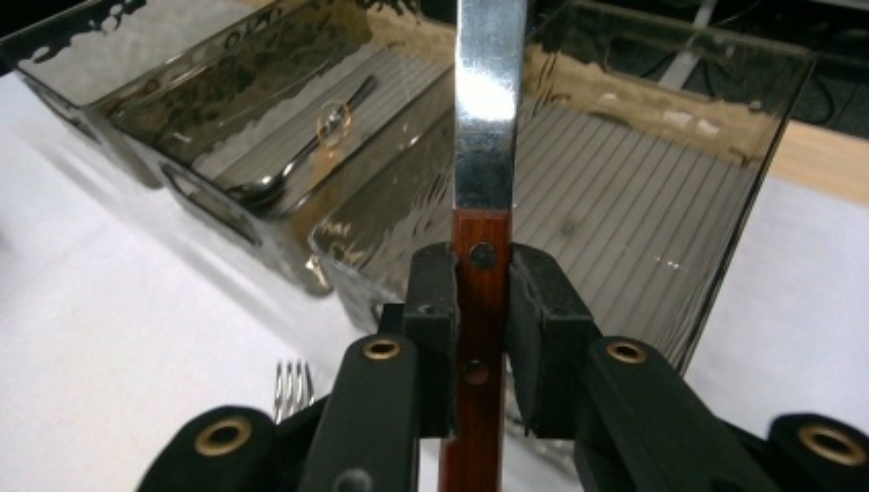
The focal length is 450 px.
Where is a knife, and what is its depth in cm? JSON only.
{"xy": [482, 206], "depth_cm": 9.2}
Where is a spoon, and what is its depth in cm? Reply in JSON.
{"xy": [296, 162], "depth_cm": 34.4}
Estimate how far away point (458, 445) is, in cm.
9.4
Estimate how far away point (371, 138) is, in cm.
24.0
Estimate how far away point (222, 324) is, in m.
0.266
